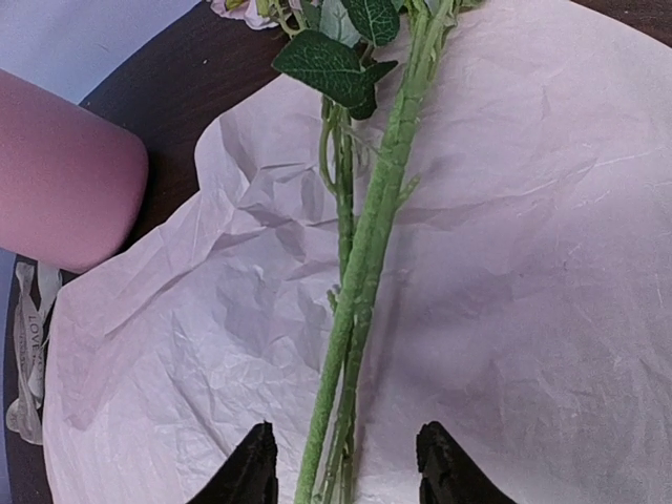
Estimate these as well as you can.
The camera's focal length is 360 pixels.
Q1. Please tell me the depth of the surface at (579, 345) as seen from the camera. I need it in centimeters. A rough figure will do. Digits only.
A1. 10

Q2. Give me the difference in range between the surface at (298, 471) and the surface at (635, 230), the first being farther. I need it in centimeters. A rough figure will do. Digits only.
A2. 3

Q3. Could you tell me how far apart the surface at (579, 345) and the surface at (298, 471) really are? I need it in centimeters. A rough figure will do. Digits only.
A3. 12

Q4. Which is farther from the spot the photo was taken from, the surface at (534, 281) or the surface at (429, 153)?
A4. surface at (429, 153)

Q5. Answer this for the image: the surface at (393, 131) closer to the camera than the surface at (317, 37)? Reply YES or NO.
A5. NO

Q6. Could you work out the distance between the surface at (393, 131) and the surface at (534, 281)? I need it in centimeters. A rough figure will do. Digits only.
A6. 8

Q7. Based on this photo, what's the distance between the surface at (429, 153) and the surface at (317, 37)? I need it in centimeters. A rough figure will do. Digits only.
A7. 7

